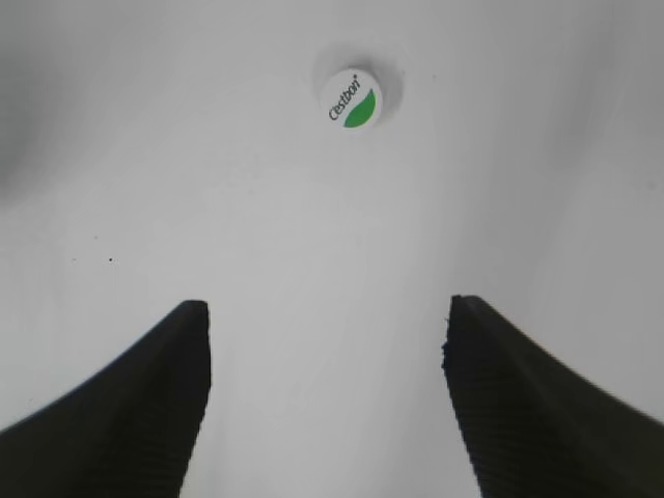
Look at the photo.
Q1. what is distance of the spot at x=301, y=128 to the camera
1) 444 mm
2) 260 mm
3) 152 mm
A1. 2)

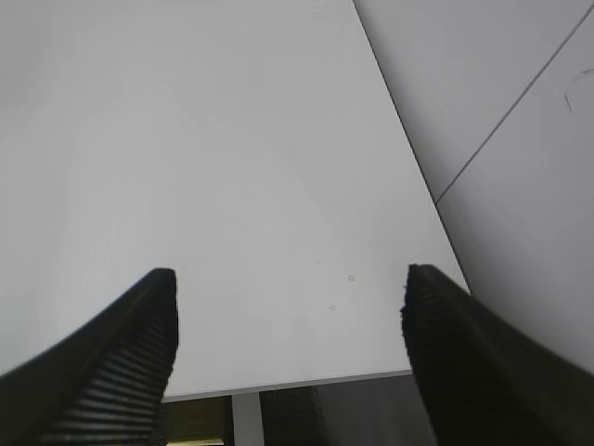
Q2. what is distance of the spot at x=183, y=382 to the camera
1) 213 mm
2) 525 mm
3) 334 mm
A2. 3)

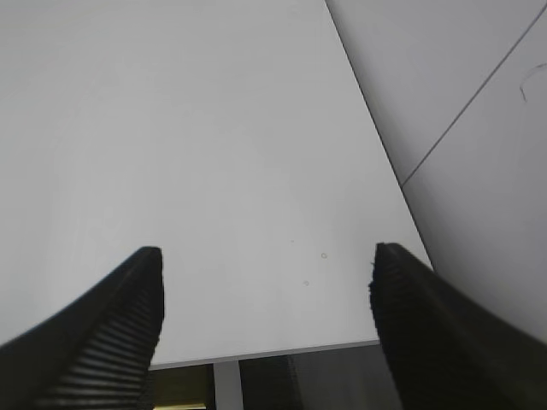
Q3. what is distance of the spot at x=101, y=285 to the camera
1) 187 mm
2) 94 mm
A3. 2)

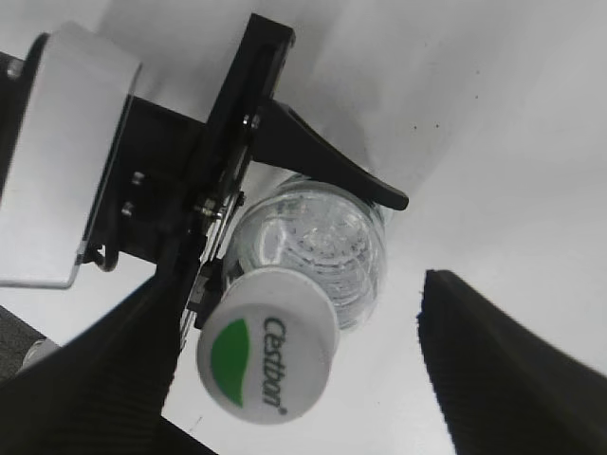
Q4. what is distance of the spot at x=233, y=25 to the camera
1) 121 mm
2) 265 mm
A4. 2)

